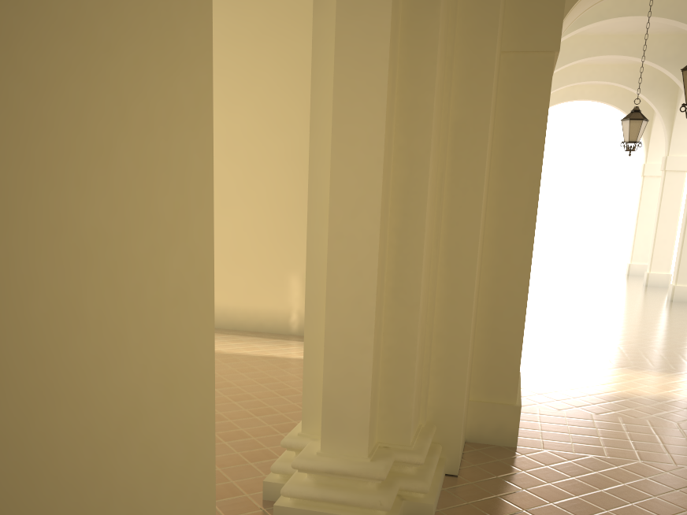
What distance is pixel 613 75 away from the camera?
73.7 ft

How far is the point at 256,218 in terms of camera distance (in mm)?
11832

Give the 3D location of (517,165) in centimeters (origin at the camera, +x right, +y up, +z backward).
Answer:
(156, 80, -645)

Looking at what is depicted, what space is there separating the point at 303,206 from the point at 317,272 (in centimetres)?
659

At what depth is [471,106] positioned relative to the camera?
554 cm

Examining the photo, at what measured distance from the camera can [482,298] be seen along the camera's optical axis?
659cm

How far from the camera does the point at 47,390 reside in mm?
398

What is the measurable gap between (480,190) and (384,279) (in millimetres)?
1208

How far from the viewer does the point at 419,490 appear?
4852 millimetres

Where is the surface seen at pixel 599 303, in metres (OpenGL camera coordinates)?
(6.50, -1.17, -17.65)

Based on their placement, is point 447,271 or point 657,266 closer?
point 447,271

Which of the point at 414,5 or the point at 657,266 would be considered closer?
the point at 414,5

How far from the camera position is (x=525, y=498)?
532 centimetres

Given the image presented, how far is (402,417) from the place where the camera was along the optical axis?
5.04 metres

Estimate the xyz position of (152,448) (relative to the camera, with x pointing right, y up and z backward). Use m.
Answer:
(-0.15, -0.15, -0.52)

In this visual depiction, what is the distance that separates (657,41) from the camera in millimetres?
18608

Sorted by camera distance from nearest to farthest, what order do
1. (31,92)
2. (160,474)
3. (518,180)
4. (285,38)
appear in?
(31,92), (160,474), (518,180), (285,38)

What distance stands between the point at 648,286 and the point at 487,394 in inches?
705

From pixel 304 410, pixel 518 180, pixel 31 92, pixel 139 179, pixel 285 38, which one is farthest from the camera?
pixel 285 38

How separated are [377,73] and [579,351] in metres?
8.21

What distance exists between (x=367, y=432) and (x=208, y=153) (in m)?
4.35

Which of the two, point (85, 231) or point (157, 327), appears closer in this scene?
point (85, 231)

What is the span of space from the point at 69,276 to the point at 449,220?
531cm
